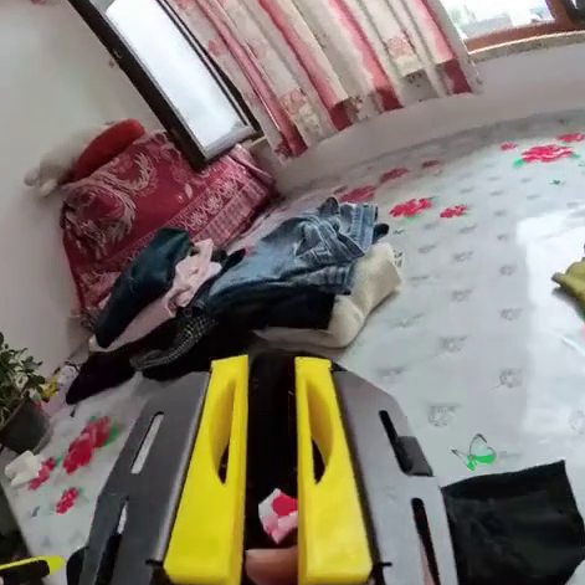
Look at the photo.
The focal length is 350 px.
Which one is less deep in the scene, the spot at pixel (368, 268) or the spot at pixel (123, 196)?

the spot at pixel (368, 268)

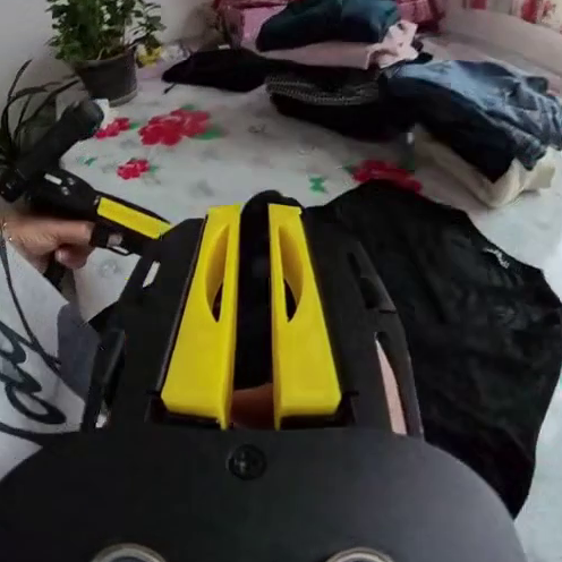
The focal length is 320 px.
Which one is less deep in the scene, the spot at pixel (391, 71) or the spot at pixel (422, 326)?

the spot at pixel (422, 326)

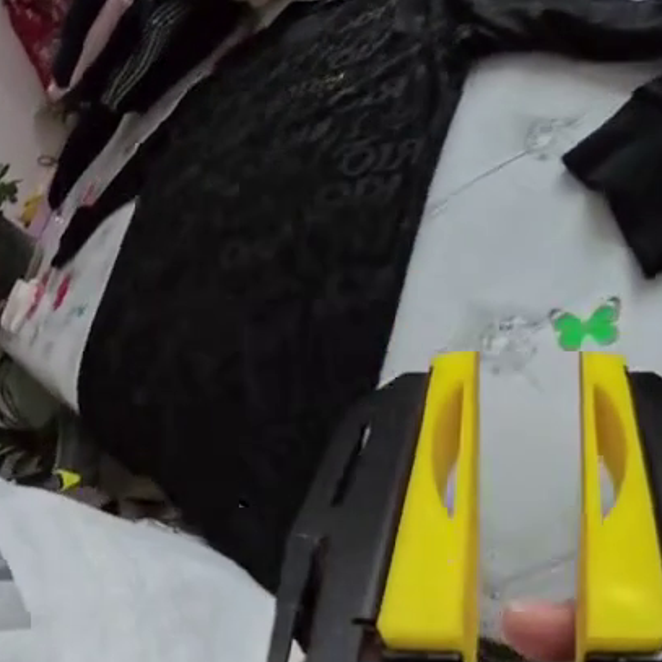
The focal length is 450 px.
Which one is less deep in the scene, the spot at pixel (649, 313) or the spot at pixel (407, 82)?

the spot at pixel (649, 313)

